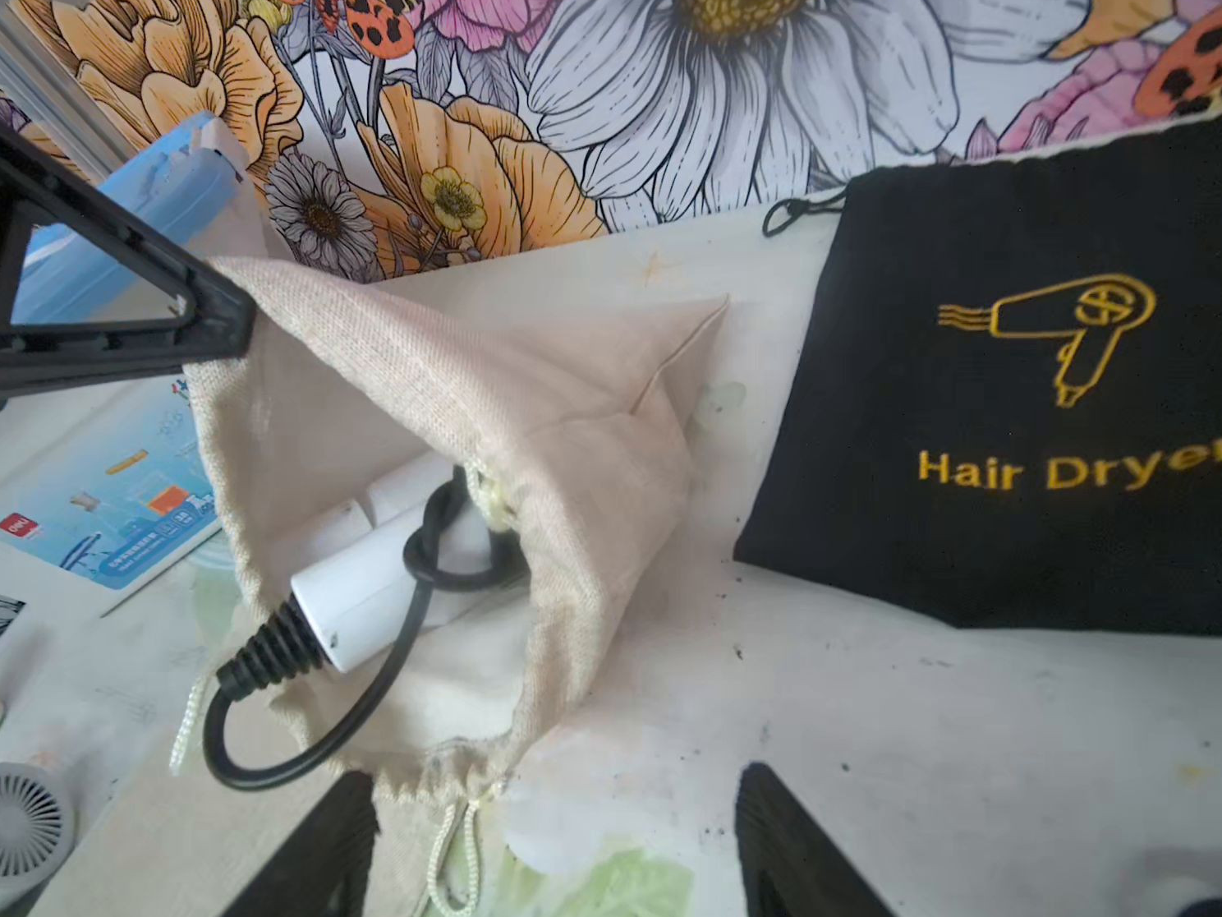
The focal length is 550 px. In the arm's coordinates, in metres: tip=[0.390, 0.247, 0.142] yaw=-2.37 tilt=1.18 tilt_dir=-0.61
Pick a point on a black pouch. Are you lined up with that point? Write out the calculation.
Black pouch: at (1064, 440)
Where the gripper would land if it went straight down: (708, 872)
Gap right in the picture ≈ 0.155 m
Gap up in the picture ≈ 0.120 m
Picture right, in the arm's axes = (cos(yaw), sin(yaw)) = (cos(-2.37), sin(-2.37)) = (-0.717, -0.697)
Picture up, in the arm's axes = (-sin(yaw), cos(yaw)) = (0.697, -0.717)
Move = gap right × picture right + gap up × picture up = 0.155 × (-0.717, -0.697) + 0.120 × (0.697, -0.717) = (-0.027, -0.194) m
New position = tip + move = (0.390, 0.247) + (-0.027, -0.194) = (0.363, 0.053) m
Distance to move = √((-0.027)² + (-0.194)²) = 0.196 m
Lined up (within 0.02 m)? 0.196 ≥ 0.02, so no
